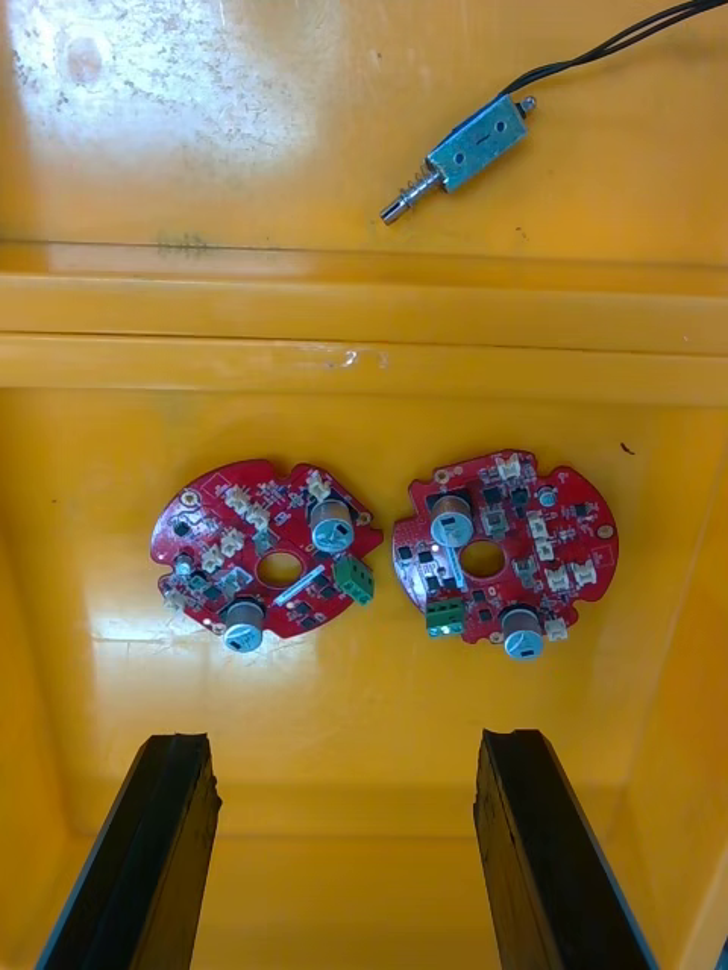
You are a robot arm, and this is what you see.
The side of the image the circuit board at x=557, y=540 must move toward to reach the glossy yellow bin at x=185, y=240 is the left.
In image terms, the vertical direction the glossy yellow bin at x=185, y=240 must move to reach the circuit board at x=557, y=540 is down.
